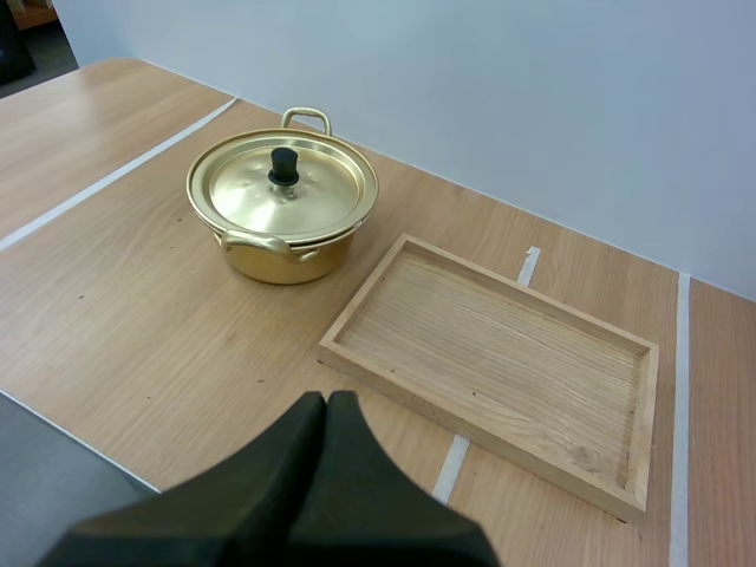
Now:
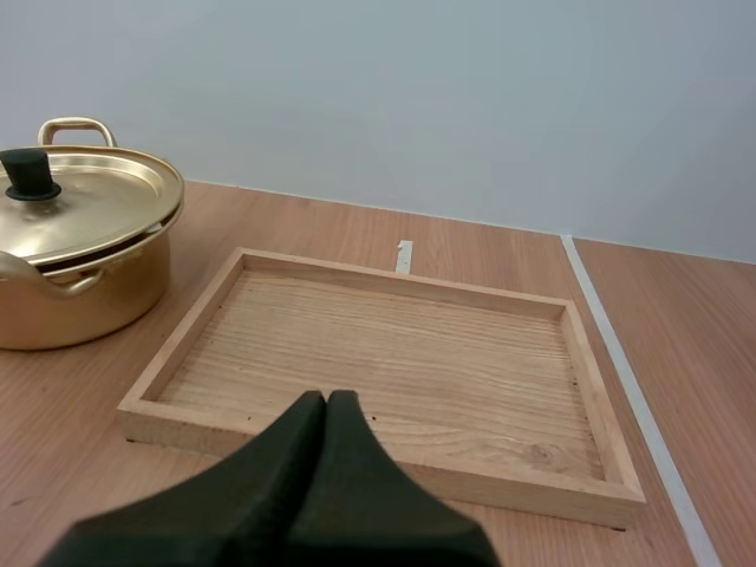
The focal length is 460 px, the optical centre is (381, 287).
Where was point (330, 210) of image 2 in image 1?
[478, 203]
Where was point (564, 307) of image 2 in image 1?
[648, 349]
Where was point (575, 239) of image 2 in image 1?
[693, 279]
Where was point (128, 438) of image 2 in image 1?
[318, 360]
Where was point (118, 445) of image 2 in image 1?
[313, 363]
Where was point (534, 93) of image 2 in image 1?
[693, 150]
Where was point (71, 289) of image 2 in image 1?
[302, 258]
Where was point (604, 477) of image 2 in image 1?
[624, 485]
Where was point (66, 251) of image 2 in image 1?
[305, 235]
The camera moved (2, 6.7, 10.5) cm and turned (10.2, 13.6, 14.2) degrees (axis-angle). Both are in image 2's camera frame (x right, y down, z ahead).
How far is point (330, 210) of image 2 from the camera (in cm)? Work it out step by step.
In image 1: (478, 203)
Lens distortion: small
With the camera's turn undone = (478, 203) rotated by (-10.2, -13.6, -14.2) degrees = (355, 279)
Disparity in y = 279 − 210 = 69 px
Pixels from centre = 279 − 287 = -8 px
Depth = (focal length × move down − pixels from centre × move ahead) / disparity = (460 × 6.7 − (-8) × 10.5) / 69 = (3082 − (-84)) / 69 = 3166 / 69 = 45.9 cm
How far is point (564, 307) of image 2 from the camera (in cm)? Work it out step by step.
In image 1: (648, 349)
Lens distortion: small
With the camera's turn undone = (648, 349) rotated by (-10.2, -13.6, -14.2) degrees = (539, 373)
Disparity in y = 373 − 307 = 66 px
Pixels from centre = 373 − 287 = 86 px
Depth = (focal length × move down − pixels from centre × move ahead) / disparity = (460 × 6.7 − 86 × 10.5) / 66 = (3082 − 903) / 66 = 2179 / 66 = 33.0 cm
